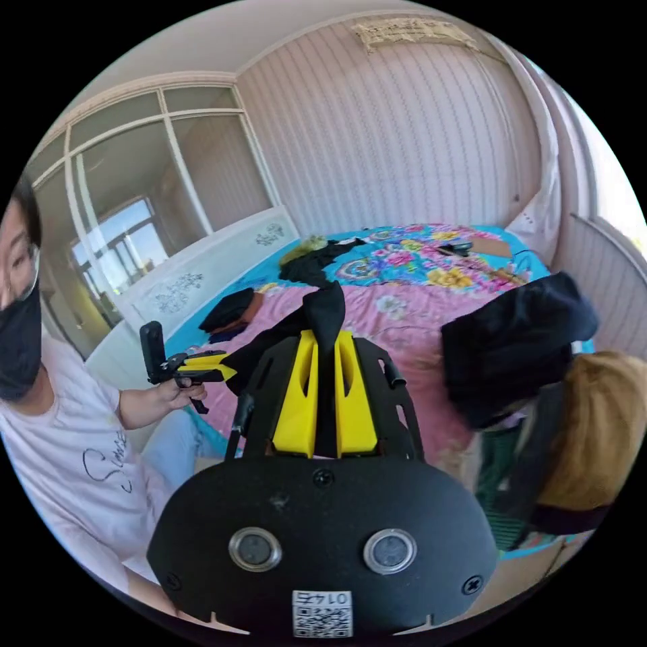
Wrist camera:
[request] Could you estimate how far the surface at [205, 297] is from the camera? I need it in centimeters. Roughly is fine. Answer in a sentence.
[reply] I'd estimate 138 centimeters.
[request] Does the surface at [251, 266] appear closer to the camera than the surface at [316, 265] in this picture?
[reply] no
[request] how far is it the surface at [434, 296] to the surface at [316, 265]
I need it in centimeters. Roughly is fine. Tell me briefly.
[reply] 83 centimeters
